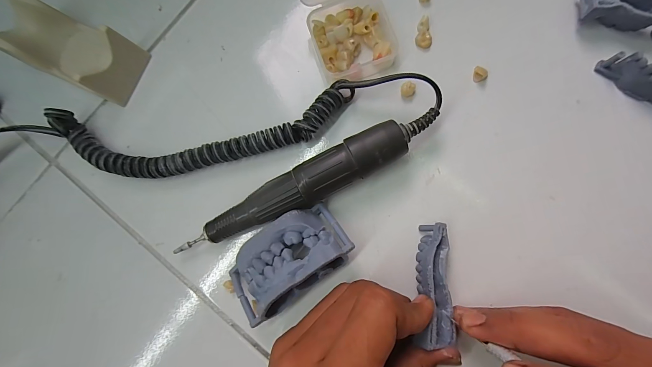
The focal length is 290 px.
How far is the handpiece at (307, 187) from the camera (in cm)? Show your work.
Opposite edges: (175, 253), (403, 128)
Real size ≈ 17.4 cm
Size in pixels = √((403 - 175)² + (253 - 128)²) = 260 px
Distance from the camera = focal length · real size / size in pixels = 290 · 17.4 / 260 = 19.4 cm
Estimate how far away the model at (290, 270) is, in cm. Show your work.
Opposite edges: (237, 296), (337, 221)
Real size ≈ 8.2 cm
Size in pixels = √((337 - 237)² + (296 - 221)²) = 125 px
Distance from the camera = focal length · real size / size in pixels = 290 · 8.2 / 125 = 19.0 cm
